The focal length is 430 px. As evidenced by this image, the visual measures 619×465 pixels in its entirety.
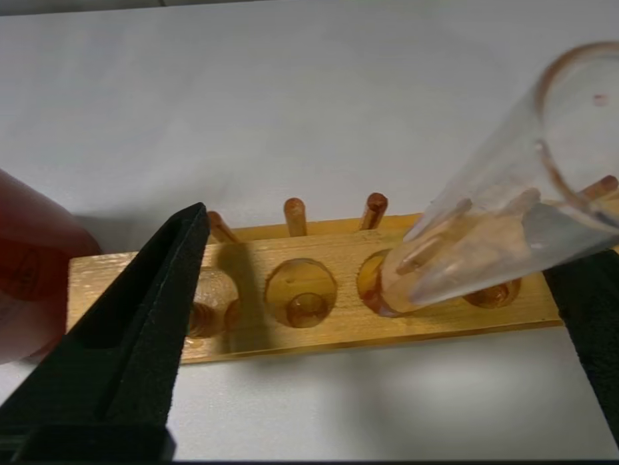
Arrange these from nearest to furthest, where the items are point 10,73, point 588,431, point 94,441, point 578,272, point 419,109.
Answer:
point 94,441 < point 578,272 < point 588,431 < point 419,109 < point 10,73

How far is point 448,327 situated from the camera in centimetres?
12.9

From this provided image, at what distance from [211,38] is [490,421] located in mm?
269

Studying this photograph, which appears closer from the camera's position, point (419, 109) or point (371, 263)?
point (371, 263)

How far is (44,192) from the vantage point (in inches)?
9.69

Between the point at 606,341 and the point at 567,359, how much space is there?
149mm

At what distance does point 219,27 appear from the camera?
0.275 metres

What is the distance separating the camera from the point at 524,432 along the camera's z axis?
0.198m

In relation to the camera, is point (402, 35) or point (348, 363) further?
point (402, 35)

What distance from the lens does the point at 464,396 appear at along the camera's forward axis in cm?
20.5

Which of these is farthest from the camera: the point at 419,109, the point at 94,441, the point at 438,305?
the point at 419,109

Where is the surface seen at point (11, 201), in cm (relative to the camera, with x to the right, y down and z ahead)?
(-10.4, -1.1, 15.5)

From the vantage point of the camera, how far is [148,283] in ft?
0.298

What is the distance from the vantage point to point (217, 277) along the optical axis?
0.136m

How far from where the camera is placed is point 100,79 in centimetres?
26.7

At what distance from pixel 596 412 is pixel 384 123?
18.5 cm

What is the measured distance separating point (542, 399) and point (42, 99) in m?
0.323

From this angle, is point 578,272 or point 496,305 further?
point 496,305

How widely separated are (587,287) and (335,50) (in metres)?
0.221

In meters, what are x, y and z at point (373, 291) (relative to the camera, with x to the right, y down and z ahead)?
(0.020, 0.018, 0.133)

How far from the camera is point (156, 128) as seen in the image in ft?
0.836

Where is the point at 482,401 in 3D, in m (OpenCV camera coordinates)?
(0.084, 0.082, 0.204)

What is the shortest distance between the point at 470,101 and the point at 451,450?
0.626 feet
